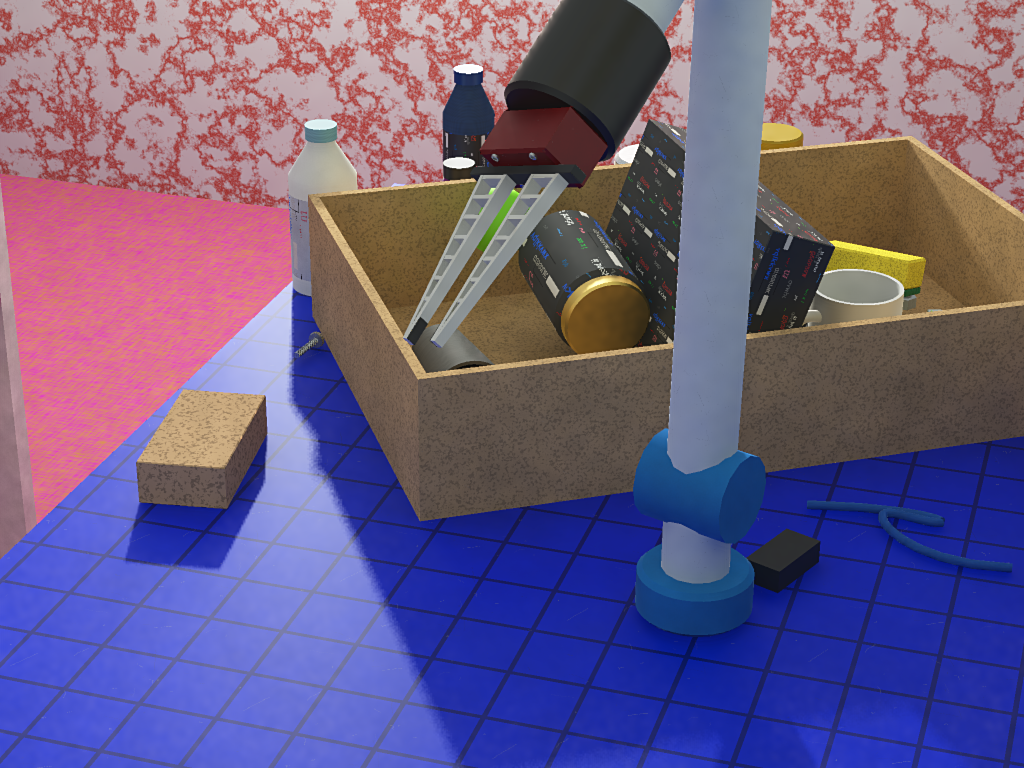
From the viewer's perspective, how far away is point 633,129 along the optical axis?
4.328m

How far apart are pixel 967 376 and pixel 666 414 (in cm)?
25.9

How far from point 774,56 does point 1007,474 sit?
261.6cm

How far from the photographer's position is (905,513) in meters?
1.591

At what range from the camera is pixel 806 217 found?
6.665 feet

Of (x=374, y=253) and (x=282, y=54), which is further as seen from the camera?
(x=282, y=54)

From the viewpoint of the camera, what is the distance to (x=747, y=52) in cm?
128.6

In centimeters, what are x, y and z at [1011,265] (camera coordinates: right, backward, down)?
(44.6, -186.2, -10.6)

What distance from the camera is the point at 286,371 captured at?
1825 millimetres

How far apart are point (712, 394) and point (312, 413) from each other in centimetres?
47.8

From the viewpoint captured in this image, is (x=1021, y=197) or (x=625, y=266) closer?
(x=625, y=266)

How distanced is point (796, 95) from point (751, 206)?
2.923m

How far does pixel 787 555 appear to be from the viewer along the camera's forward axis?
151.0cm

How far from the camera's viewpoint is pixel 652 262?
178.3 cm

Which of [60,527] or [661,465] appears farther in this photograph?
[60,527]

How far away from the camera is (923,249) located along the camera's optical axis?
2023 mm

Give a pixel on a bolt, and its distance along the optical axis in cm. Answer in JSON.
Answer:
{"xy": [313, 342], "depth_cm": 185.9}

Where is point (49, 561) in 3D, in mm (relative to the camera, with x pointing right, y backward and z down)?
(-340, -1531, 130)
